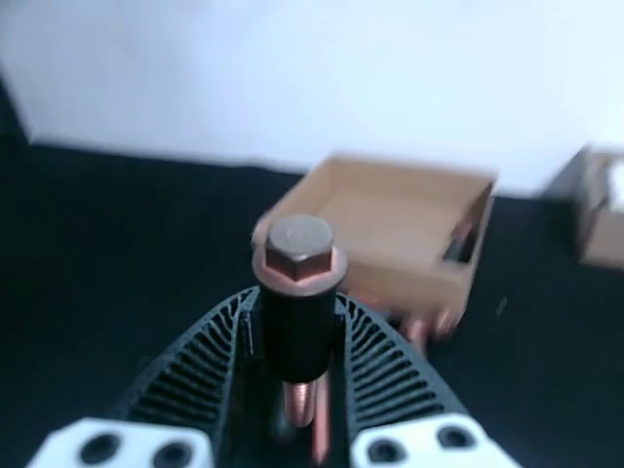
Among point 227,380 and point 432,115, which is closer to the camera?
point 227,380

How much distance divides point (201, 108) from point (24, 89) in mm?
312

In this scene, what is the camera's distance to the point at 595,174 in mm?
356

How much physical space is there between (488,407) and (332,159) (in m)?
0.263

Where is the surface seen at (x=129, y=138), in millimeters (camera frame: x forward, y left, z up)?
(602, 265, 130)

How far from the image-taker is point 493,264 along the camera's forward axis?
350 millimetres

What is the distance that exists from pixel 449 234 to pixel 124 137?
1.513 ft

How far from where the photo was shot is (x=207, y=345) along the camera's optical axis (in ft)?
0.328

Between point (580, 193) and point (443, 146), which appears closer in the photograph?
point (580, 193)

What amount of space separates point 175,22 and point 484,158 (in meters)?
0.359

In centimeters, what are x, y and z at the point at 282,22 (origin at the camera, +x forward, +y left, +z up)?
(43.5, 4.1, 20.8)

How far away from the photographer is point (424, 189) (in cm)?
40.5

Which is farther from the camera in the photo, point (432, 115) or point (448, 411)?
point (432, 115)

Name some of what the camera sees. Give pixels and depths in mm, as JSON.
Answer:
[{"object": "black sleeve", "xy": [293, 336], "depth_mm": 101}, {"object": "copper bolt", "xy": [297, 255], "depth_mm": 86}]

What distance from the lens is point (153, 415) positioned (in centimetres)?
7.9

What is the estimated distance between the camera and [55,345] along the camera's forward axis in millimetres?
309

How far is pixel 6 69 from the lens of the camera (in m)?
0.629

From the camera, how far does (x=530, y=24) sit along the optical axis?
35.3 centimetres
